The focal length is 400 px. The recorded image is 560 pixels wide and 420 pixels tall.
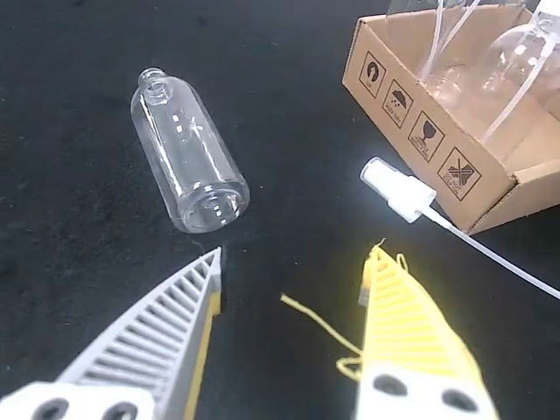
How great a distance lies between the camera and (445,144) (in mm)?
231

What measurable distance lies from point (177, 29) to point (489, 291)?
306mm

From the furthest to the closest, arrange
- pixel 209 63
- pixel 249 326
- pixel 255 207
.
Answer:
pixel 209 63
pixel 255 207
pixel 249 326

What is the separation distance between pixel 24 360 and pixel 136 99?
150 millimetres

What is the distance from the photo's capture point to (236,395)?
0.172m

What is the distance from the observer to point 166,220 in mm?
223

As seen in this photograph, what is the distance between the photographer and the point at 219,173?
199 mm

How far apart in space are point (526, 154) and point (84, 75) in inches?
12.73

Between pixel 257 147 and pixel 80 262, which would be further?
pixel 257 147

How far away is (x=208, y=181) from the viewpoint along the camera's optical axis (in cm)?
19.6

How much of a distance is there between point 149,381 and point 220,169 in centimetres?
13.3

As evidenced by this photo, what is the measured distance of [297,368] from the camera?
0.181 m

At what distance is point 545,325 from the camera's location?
0.676 feet

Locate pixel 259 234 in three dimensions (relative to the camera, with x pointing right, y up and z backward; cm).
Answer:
(-0.6, -1.6, -22.3)

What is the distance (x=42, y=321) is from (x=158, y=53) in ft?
0.724

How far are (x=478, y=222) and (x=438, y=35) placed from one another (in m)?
0.122

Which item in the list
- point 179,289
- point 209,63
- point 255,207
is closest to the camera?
point 179,289

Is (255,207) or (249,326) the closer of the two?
(249,326)

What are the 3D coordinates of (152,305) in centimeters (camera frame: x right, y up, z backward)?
(-2.9, -2.5, -9.9)

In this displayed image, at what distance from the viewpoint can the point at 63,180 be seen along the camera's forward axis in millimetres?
233

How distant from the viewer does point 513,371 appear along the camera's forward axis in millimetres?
190

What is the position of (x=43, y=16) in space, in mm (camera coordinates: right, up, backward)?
(-189, 159, -333)

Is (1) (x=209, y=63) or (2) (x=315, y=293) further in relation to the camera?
(1) (x=209, y=63)
